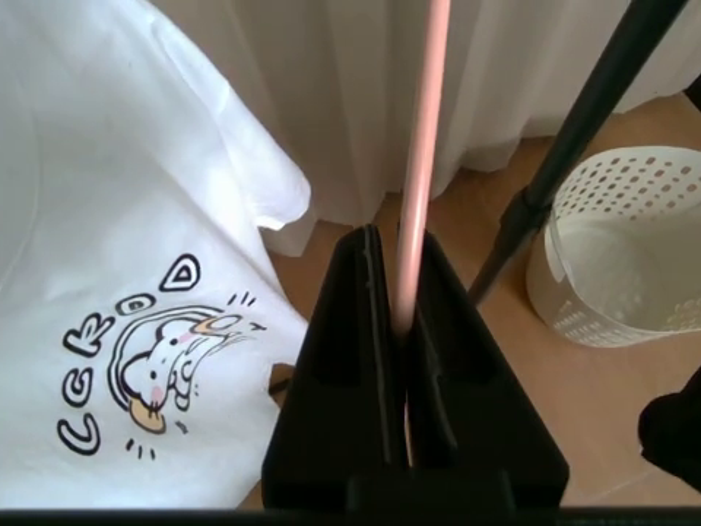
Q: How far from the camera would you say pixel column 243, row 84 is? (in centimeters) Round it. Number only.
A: 68
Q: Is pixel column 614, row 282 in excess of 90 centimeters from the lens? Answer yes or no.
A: yes
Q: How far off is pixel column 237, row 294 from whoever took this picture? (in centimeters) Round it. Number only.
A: 41
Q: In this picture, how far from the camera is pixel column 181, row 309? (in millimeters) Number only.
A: 382
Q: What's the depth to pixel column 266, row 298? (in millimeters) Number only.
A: 458
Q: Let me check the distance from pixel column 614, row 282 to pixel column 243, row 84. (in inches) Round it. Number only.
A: 38
